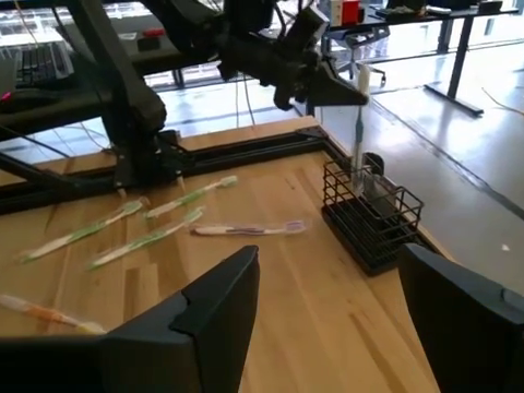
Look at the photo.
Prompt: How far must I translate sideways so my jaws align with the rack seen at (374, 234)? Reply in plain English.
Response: The lateral move that lines the hand up with the rack seen at (374, 234) is 0.098 m right.

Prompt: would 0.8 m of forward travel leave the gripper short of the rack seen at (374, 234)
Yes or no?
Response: No

